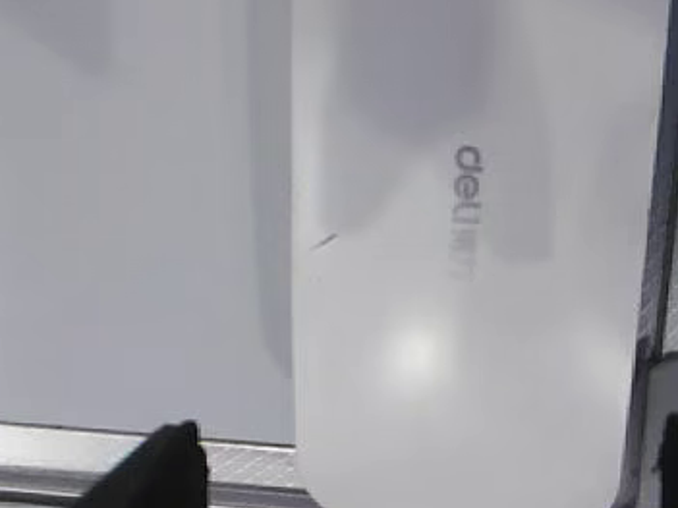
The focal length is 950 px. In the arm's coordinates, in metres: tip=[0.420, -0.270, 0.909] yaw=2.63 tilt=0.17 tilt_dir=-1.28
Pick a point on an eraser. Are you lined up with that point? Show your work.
Eraser: at (472, 219)
Going straight down, the gripper lands at: (455, 343)
Offset right in the picture ≈ 0.002 m
Offset up in the picture ≈ 0.023 m
Picture right, in the arm's axes = (cos(yaw), sin(yaw)) = (cos(2.63), sin(2.63)) = (-0.872, 0.490)
Picture up, in the arm's axes = (-sin(yaw), cos(yaw)) = (-0.490, -0.872)
Move = offset right × picture right + offset up × picture up = 0.002 × (-0.872, 0.490) + 0.023 × (-0.490, -0.872) = (-0.013, -0.019) m
New position = tip + move = (0.420, -0.270) + (-0.013, -0.019) = (0.407, -0.289) m
Distance to move = √((-0.013)² + (-0.019)²) = 0.023 m
Lined up (within 0.02 m)? 0.023 ≥ 0.02, so no
